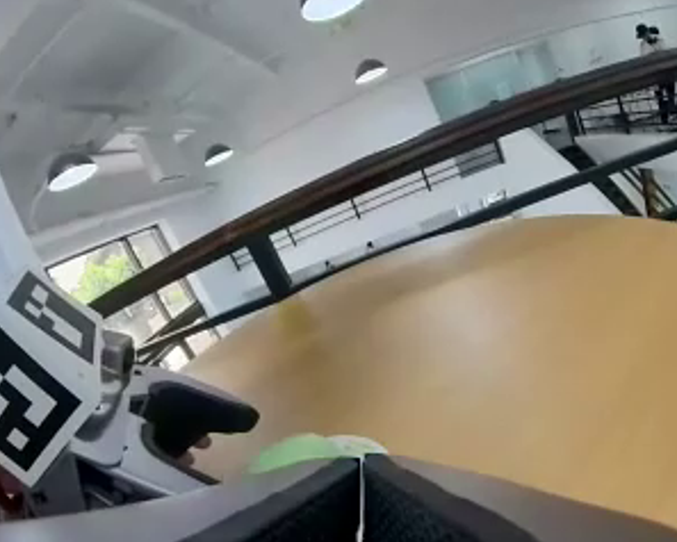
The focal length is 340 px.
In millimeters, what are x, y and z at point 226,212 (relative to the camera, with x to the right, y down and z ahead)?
(-2107, -1097, 6357)

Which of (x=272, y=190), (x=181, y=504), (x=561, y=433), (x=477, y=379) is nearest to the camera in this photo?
(x=181, y=504)

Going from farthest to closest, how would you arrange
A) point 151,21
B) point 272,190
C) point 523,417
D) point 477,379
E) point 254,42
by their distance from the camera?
point 272,190, point 254,42, point 151,21, point 477,379, point 523,417

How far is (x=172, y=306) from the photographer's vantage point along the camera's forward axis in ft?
19.251

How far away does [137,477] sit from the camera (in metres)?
0.150

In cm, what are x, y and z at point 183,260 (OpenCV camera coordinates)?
(-46.3, -3.2, 99.4)

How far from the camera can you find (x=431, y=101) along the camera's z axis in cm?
562.9

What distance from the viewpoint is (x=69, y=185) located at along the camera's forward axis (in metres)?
2.964

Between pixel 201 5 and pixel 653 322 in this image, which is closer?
pixel 653 322

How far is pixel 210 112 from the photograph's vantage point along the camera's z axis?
5813 mm

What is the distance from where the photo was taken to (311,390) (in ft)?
1.358

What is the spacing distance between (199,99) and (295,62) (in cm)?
172.9

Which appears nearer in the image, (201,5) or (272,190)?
(201,5)

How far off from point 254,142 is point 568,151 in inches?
222.78

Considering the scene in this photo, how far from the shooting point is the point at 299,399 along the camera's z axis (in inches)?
15.95

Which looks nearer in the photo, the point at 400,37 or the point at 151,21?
the point at 151,21

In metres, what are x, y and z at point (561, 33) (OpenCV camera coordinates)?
(3.944, -4.394, 4.789)

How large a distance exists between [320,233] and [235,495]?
5942 millimetres

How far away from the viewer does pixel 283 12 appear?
13.830ft

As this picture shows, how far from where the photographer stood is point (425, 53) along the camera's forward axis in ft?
17.306

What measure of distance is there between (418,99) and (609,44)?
12.833ft

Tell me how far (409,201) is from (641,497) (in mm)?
5832

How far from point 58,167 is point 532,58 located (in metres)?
7.131
